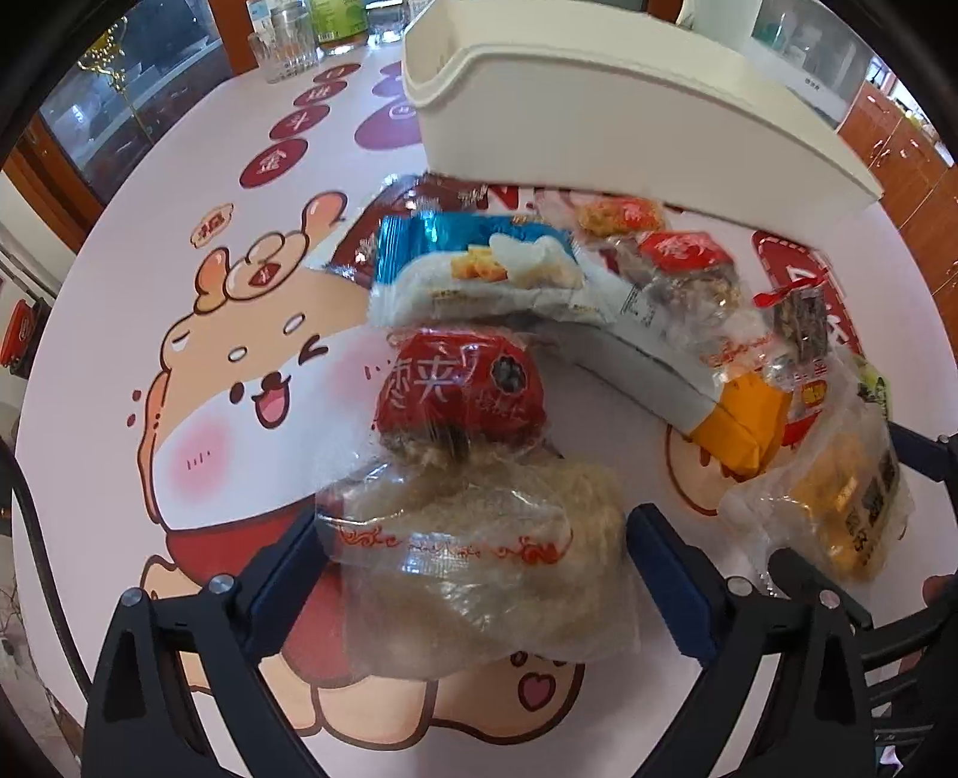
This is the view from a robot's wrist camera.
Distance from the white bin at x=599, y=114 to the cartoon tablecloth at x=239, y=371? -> The estimated distance from the white bin to the cartoon tablecloth is 7.8 inches.
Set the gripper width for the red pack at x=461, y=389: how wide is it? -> The red pack at x=461, y=389 is approximately 1.7 inches in width.
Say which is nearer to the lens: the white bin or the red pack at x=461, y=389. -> From the camera's viewpoint, the closer of the white bin and the red pack at x=461, y=389 is the red pack.
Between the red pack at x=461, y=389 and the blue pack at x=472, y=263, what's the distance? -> The Euclidean distance from the red pack at x=461, y=389 to the blue pack at x=472, y=263 measures 1.6 inches.
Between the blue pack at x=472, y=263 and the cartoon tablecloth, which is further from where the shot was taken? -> Checking the cartoon tablecloth against the blue pack at x=472, y=263, the farther from the camera turns out to be the cartoon tablecloth.
